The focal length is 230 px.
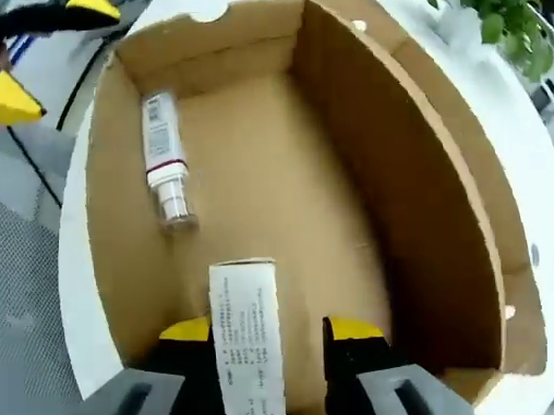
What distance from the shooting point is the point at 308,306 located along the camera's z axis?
0.469 ft

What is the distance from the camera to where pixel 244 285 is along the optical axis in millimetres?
90

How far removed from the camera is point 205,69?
16.3 cm

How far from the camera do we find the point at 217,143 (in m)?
0.175

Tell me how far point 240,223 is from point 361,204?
0.091 m

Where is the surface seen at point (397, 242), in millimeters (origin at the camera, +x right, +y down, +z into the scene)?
(82, 23, 140)

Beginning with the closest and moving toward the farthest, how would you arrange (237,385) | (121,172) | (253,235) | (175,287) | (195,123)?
(237,385)
(121,172)
(175,287)
(253,235)
(195,123)

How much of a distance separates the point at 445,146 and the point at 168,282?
168 mm

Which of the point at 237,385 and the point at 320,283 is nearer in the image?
the point at 237,385

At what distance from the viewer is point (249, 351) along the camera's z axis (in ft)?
0.267

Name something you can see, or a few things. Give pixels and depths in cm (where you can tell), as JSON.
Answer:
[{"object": "small bottle", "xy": [164, 168], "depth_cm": 13.9}, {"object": "table", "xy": [77, 310]}, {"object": "white carton", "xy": [249, 364], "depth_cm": 7.9}, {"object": "shoe box", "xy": [416, 157], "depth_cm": 10.6}]

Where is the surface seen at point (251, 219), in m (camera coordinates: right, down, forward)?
(-0.018, 0.008, 0.158)

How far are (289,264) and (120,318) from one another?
0.110m

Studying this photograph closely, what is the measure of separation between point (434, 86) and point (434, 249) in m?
0.195

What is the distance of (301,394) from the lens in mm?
122

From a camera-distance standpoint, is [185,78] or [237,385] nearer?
[237,385]

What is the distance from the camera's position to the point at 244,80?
194 millimetres

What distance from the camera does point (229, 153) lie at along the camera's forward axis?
17.3 centimetres
